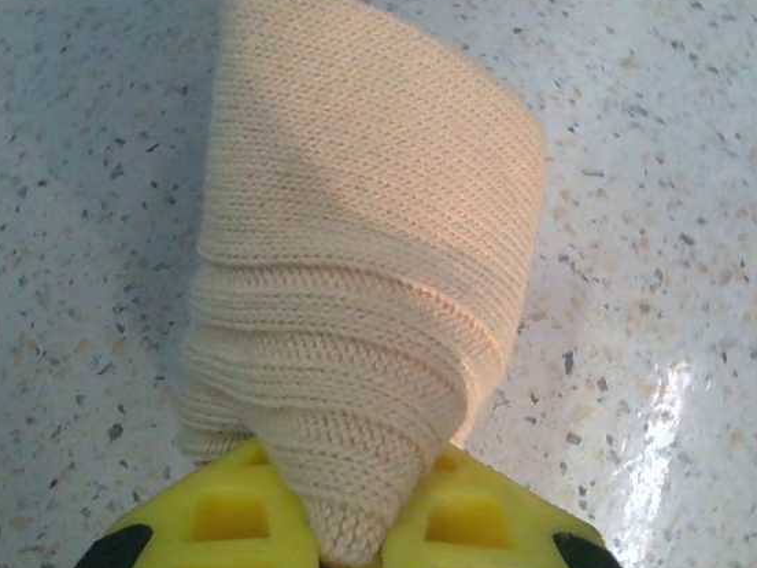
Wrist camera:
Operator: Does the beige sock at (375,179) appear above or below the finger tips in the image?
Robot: Above.
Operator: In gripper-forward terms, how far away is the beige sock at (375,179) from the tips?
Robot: 0.007 m.
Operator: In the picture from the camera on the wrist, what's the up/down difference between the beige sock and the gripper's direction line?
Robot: 0.050 m up.
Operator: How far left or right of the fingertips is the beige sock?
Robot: 0.003 m right.
